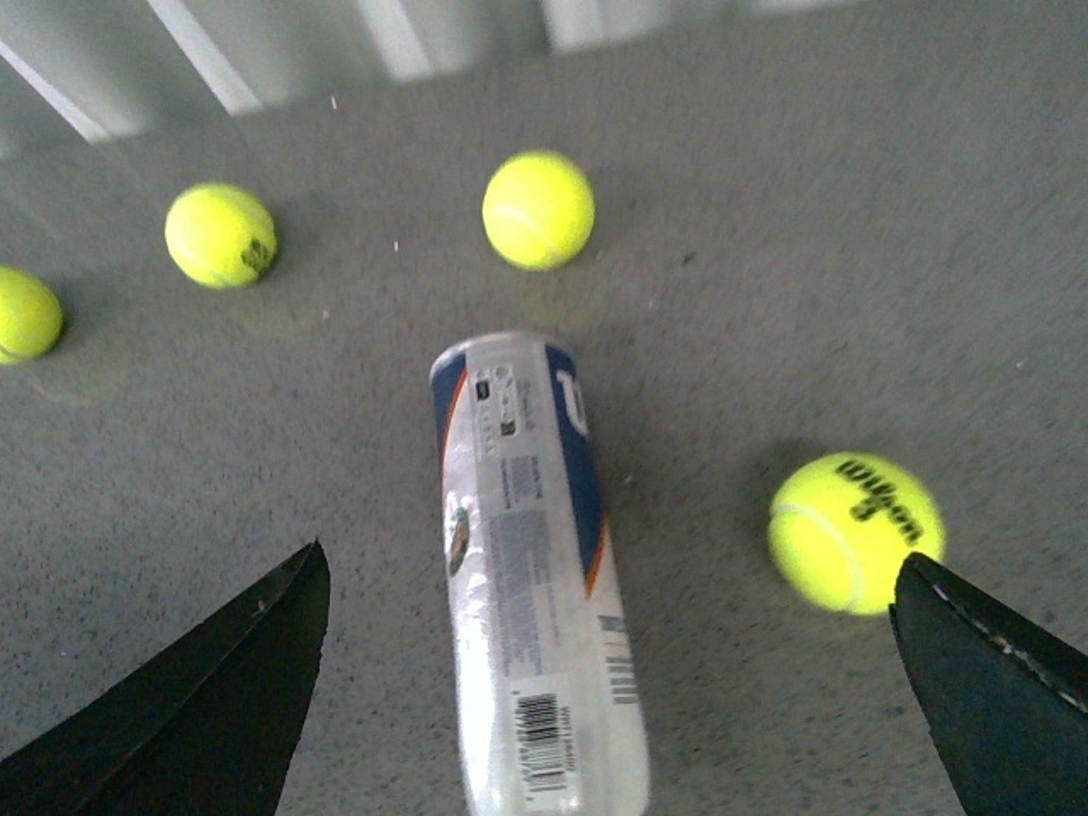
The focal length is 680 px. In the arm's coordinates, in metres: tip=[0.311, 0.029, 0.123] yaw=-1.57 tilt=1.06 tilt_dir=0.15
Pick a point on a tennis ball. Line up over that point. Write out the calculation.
Tennis ball: pixel (852, 514)
Spot straight below the gripper: (690, 721)
Error right in the image ≈ 0.072 m
Error up in the image ≈ 0.068 m
Image right, in the arm's axes = (cos(yaw), sin(yaw)) = (cos(-1.57), sin(-1.57)) = (0.001, -1.000)
Image up, in the arm's axes = (-sin(yaw), cos(yaw)) = (1.000, 0.001)
Move = error right × image right + error up × image up = 0.072 × (0.001, -1.000) + 0.068 × (1.000, 0.001) = (0.068, -0.072) m
New position = tip + move = (0.311, 0.029) + (0.068, -0.072) = (0.379, -0.043) m
Distance to move = √(0.068² + (-0.072)²) = 0.099 m
Lined up to begin with (within 0.02 m)? 0.099 ≥ 0.02, so no
